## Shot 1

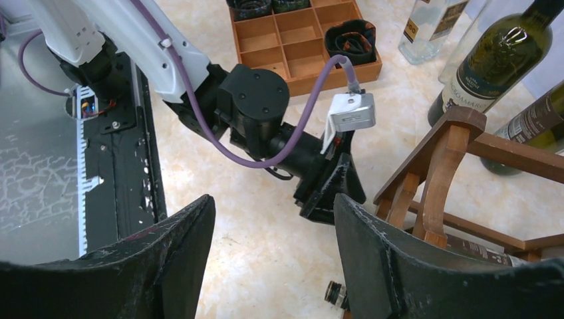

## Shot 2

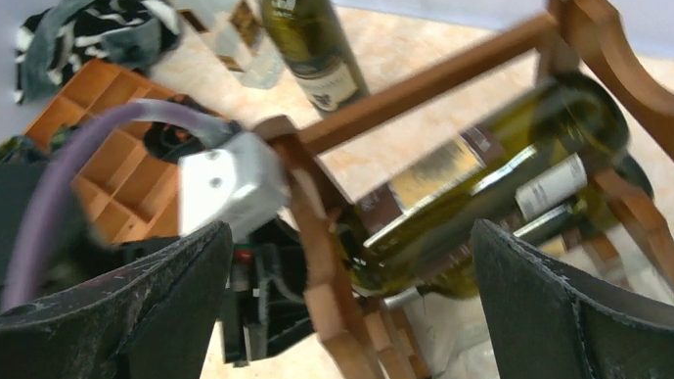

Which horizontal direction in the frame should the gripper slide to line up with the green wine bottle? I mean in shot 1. right
